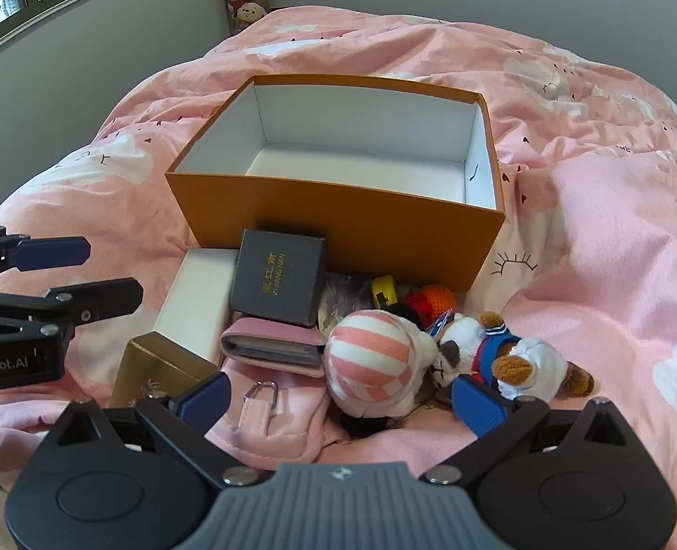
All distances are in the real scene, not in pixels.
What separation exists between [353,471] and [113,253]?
13.30 inches

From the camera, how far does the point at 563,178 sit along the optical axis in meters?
0.31

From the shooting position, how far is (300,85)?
1.304 feet

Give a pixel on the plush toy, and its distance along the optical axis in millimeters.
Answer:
(395, 357), 185 millimeters

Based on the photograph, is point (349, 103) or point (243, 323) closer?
point (243, 323)

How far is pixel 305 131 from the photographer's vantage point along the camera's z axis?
1.503 ft

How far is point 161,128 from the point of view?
44.7 cm

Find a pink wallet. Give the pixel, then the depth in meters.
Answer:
[275,348], 0.221 meters

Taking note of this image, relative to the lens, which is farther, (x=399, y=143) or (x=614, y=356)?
(x=399, y=143)

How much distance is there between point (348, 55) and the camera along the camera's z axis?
532mm

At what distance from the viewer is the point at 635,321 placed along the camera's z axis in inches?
8.46

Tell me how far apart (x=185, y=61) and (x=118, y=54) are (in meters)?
0.49

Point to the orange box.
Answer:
[349,223]

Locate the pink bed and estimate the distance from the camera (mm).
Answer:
(602,242), 238 mm

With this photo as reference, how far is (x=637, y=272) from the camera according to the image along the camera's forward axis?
21.3 cm

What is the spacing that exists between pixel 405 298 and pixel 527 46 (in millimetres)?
1026

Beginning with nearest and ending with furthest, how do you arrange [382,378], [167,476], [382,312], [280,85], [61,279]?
[167,476], [382,378], [382,312], [61,279], [280,85]

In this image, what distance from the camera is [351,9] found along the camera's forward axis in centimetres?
160.8

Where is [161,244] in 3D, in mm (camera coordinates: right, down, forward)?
(-197, -36, 349)

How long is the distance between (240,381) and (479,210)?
216mm

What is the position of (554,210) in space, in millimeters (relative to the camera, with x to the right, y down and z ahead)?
(226, -71, 308)
